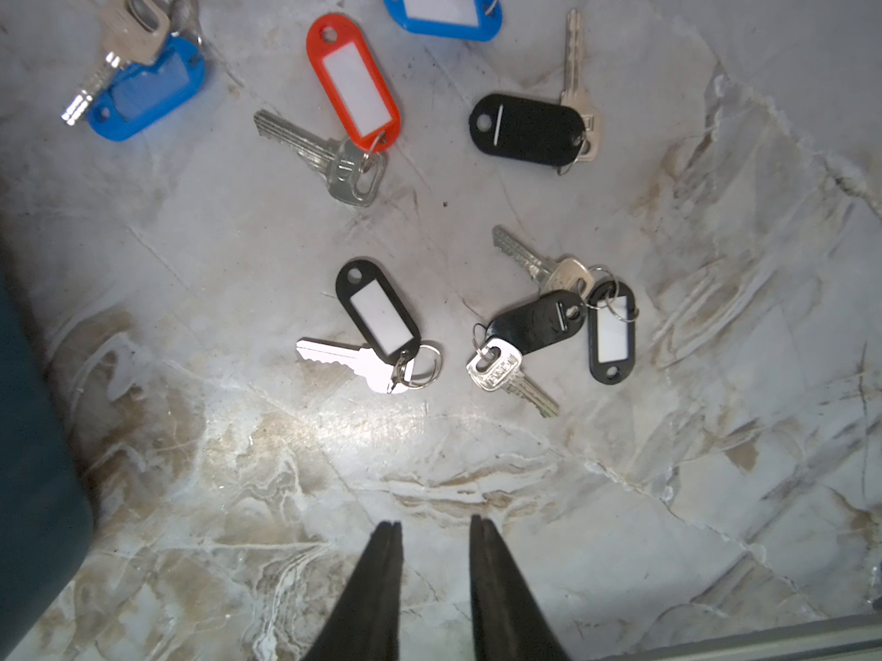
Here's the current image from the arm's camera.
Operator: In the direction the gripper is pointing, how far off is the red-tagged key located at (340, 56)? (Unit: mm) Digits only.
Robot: 107
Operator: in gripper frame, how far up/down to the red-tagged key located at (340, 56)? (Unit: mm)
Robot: up: 111
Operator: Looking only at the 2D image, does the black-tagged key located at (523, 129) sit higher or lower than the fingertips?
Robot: higher
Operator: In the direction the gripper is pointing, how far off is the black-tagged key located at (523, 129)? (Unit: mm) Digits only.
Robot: 108
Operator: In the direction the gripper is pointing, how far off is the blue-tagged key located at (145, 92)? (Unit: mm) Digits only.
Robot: 95
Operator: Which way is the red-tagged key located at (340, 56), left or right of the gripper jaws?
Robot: left
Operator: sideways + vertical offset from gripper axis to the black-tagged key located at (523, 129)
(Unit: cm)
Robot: right: 3.4 / up: 8.8
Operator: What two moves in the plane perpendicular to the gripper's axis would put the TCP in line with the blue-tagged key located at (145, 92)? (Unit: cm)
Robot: left: 10.9 / up: 10.0
